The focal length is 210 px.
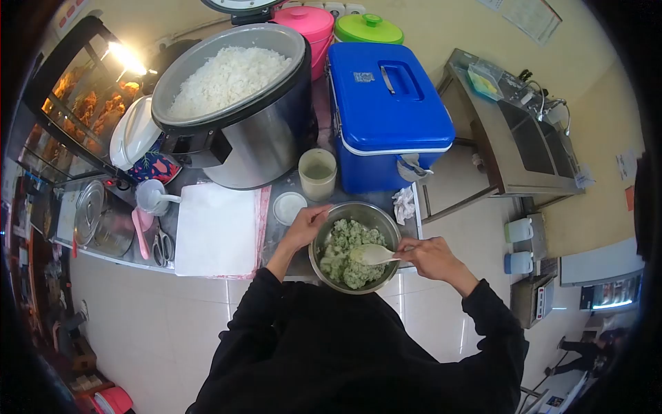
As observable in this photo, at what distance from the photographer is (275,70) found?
39.4cm

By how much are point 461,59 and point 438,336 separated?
215.4cm

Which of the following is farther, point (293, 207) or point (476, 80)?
point (476, 80)

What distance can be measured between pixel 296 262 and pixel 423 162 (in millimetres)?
391

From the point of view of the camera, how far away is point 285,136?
0.468m

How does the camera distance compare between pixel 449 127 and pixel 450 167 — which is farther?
pixel 450 167

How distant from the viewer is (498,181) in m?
0.638

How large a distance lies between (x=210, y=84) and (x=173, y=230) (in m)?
0.434

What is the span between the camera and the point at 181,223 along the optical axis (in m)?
0.524

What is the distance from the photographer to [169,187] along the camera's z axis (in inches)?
21.65

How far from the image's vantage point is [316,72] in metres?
0.552

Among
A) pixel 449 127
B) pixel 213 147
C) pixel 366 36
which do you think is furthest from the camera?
pixel 366 36

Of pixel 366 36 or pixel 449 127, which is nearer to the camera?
pixel 449 127

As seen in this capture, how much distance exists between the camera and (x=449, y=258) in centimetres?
34.1

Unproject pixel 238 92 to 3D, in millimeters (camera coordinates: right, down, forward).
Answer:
(-176, -226, 356)

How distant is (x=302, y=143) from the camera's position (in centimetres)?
52.0

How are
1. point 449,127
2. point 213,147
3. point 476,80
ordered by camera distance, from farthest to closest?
point 476,80, point 449,127, point 213,147

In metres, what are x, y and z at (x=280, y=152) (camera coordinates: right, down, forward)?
(-0.114, -0.131, 0.507)

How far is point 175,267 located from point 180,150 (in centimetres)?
38.0

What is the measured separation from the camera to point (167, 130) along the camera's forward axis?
0.955 ft

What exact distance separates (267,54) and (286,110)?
181 mm

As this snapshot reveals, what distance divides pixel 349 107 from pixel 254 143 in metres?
0.240

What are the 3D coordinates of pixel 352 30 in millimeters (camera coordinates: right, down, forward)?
(75, -508, 462)
